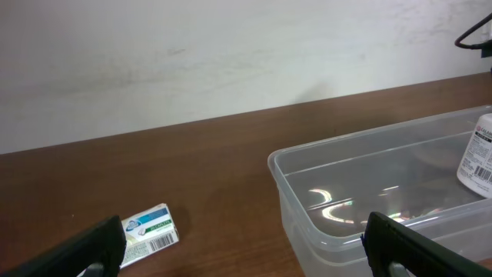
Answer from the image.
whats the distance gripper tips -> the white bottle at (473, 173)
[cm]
Right now, the white bottle at (473, 173) is 36.9cm from the gripper tips.

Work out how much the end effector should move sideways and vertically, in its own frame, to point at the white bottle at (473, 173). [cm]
The alignment correction needed for the white bottle at (473, 173) in the tool frame is 29.3cm right and 10.8cm down.

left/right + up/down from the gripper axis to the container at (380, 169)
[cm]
The alignment correction needed for the container at (380, 169) in the gripper's own frame is 17.4cm right and 10.6cm down.

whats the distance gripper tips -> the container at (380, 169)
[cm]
Right now, the container at (380, 169) is 28.7cm from the gripper tips.

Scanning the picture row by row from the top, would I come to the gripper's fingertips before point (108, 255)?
Yes.

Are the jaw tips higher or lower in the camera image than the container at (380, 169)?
In the camera image, the jaw tips appear lower than the container at (380, 169).

